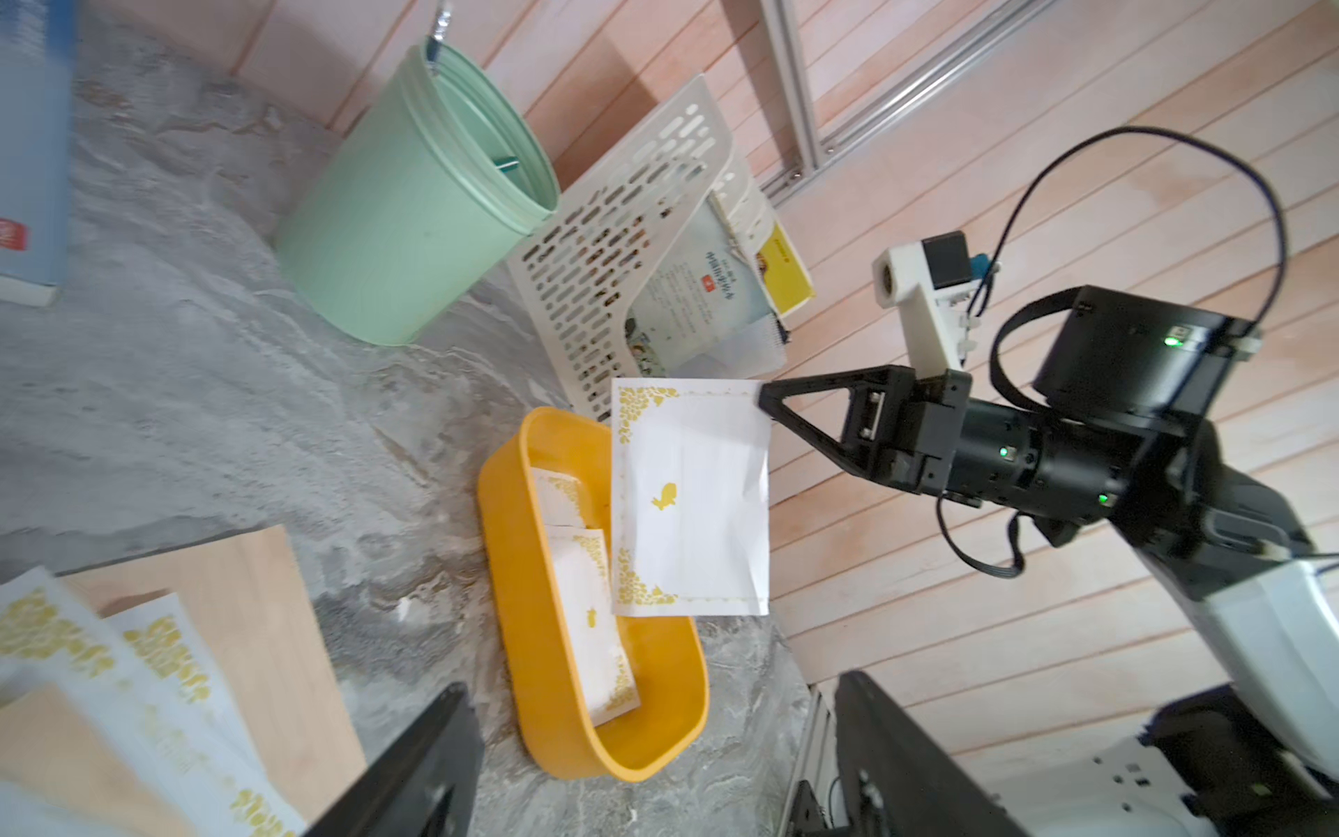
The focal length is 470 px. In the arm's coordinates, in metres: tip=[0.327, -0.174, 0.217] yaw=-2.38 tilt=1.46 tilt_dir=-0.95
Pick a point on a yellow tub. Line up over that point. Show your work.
Yellow tub: pixel (560, 440)
Spot straight below the gripper: below the image
Gap right in the image ≈ 0.063 m
Gap up in the image ≈ 0.260 m
Image right, in the arm's axes = (cos(yaw), sin(yaw)) = (cos(-2.38), sin(-2.38)) = (-0.724, -0.690)
Image up, in the arm's axes = (-sin(yaw), cos(yaw)) = (0.690, -0.724)
Move = gap right × image right + gap up × image up = 0.063 × (-0.724, -0.690) + 0.260 × (0.690, -0.724) = (0.134, -0.232) m
New position = tip + move = (0.327, -0.174) + (0.134, -0.232) = (0.461, -0.406) m
Length of the move = √(0.134² + (-0.232)²) = 0.268 m
Lined up before the move (within 0.02 m)? 0.268 ≥ 0.02, so no
